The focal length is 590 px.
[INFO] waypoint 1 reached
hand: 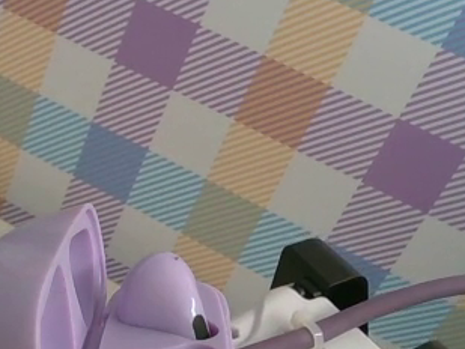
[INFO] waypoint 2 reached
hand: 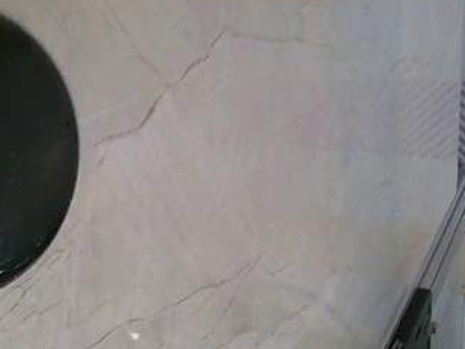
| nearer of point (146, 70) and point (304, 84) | point (146, 70) |
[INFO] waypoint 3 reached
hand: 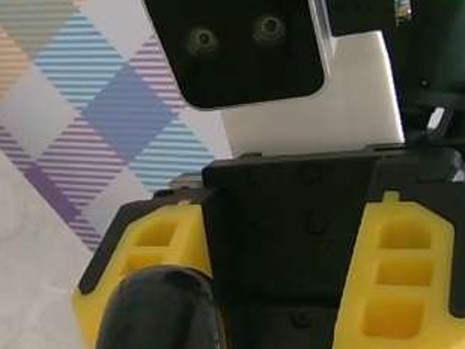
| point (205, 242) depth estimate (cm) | 16.0 |
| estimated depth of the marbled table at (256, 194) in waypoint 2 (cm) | 22.0 |
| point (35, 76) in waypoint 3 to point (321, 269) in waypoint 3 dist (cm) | 62.9 |
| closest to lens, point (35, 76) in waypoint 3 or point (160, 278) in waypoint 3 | point (160, 278) in waypoint 3 |
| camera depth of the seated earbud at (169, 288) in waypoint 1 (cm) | 8.7 |
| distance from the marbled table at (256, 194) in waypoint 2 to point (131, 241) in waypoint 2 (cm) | 7.4 |
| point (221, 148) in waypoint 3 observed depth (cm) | 70.0 |
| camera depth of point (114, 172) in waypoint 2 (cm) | 14.8 |
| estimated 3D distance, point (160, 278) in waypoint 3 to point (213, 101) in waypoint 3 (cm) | 9.2 |
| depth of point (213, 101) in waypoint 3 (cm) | 17.1 |
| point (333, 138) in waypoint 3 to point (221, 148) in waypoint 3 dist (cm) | 51.9 |
